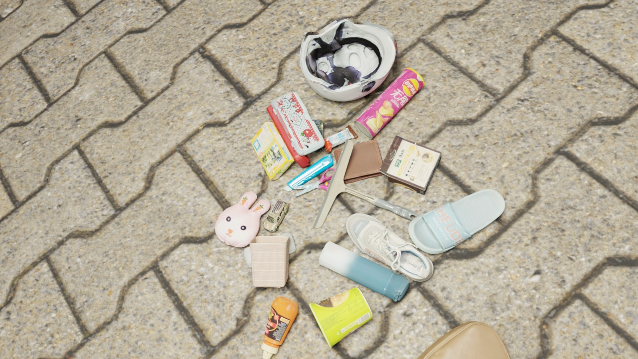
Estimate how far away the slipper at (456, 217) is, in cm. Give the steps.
Opposite edges: (413, 242), (504, 200)
Actual size across the view ≈ 23.9 cm
Size in the image = √((504 - 413)² + (242 - 200)²) = 100 px
Focal length ≈ 460 px
Distance from the camera = focal length · actual size / size in the image = 460 · 23.9 / 100 = 109.9 cm
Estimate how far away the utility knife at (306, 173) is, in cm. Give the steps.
Opposite edges: (284, 189), (332, 158)
Actual size across the view ≈ 15.6 cm
Size in the image = √((332 - 284)² + (189 - 158)²) = 57 px
Distance from the camera = focal length · actual size / size in the image = 460 · 15.6 / 57 = 125.9 cm
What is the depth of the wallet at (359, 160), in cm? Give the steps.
Opposite edges: (334, 161), (379, 149)
Actual size across the view ≈ 12.4 cm
Size in the image = √((379 - 334)² + (161 - 149)²) = 47 px
Distance from the camera = focal length · actual size / size in the image = 460 · 12.4 / 47 = 121.4 cm
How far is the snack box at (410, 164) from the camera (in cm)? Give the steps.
Opposite edges: (386, 154), (433, 173)
Actual size across the view ≈ 13.1 cm
Size in the image = √((433 - 386)² + (173 - 154)²) = 51 px
Distance from the camera = focal length · actual size / size in the image = 460 · 13.1 / 51 = 118.2 cm
